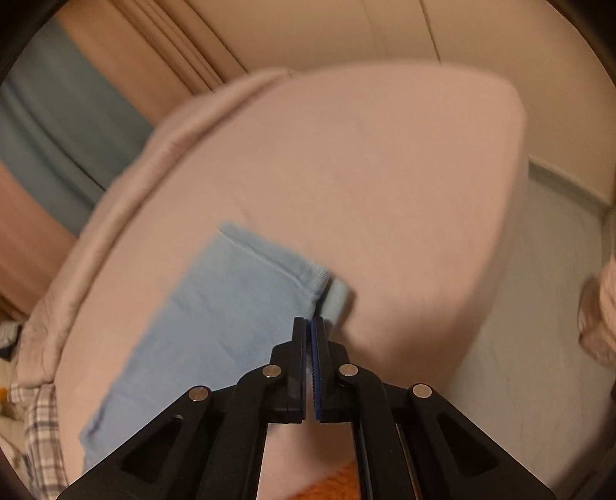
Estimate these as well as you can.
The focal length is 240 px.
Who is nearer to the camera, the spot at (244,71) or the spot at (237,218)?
spot at (237,218)
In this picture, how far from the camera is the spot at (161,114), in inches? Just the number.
38.0
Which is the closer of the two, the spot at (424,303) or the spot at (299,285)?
spot at (424,303)
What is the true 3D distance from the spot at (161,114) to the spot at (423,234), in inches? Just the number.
58.2
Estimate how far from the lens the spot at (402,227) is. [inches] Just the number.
5.6
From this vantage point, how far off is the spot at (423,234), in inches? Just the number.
5.2
